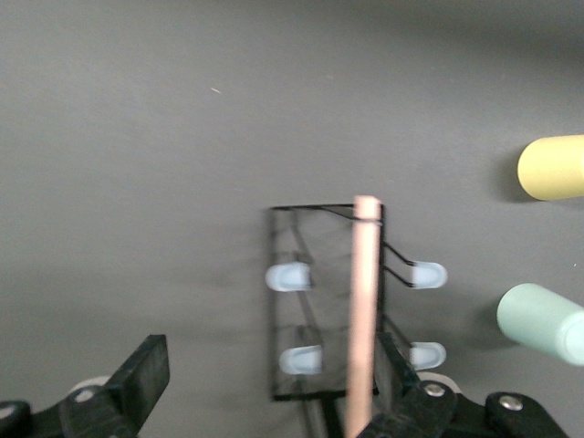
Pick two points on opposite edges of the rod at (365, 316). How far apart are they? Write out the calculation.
Physical size ~ 1.6 cm
Edges: (350, 316), (375, 317)
Size in pixels = sqrt((375 - 350)**2 + (317 - 316)**2) = 25 px
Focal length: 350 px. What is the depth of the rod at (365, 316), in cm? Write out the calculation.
Depth = focal length * physical size / size in pixels = 350 * 1.6 / 25 = 22.4 cm
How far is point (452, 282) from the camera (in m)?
0.430
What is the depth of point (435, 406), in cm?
9.7
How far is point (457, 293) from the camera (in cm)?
43.1
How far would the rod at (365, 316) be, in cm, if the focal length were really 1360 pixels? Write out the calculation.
Depth = focal length * physical size / size in pixels = 1360 * 1.6 / 25 = 87.0 cm
